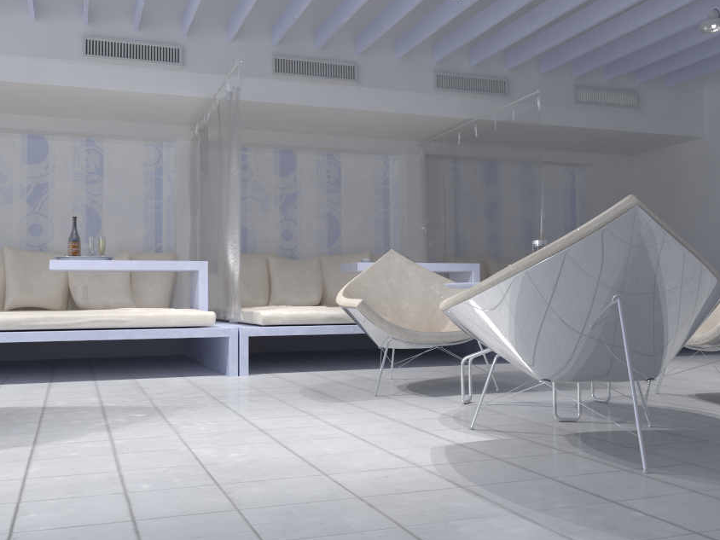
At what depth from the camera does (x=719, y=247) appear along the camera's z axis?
723cm

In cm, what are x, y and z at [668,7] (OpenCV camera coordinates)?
(215, -184, 531)

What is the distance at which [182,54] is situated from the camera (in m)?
5.59

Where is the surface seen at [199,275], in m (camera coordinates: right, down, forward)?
(-1.15, 0.04, 5.38)

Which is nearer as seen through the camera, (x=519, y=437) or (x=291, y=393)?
(x=519, y=437)

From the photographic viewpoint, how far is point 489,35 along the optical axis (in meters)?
6.58

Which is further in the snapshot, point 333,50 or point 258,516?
point 333,50

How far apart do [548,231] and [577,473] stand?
20.7 ft

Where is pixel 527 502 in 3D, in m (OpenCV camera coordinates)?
(0.39, 0.54, 1.78)

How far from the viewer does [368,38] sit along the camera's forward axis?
5.85m

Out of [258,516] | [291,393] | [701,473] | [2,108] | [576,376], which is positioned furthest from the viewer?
[2,108]

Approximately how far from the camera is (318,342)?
696cm

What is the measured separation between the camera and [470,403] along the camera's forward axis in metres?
3.40

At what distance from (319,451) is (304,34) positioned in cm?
437

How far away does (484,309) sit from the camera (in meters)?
2.36

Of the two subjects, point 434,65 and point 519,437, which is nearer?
point 519,437

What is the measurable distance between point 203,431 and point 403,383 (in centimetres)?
169

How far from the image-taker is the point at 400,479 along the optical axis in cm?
200

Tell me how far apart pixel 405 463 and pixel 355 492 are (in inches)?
13.9

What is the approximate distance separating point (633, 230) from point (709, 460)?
0.71 m

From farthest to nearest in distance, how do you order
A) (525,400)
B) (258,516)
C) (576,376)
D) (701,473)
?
(525,400), (576,376), (701,473), (258,516)

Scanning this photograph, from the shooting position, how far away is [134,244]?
21.6 ft

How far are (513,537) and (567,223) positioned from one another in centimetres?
706
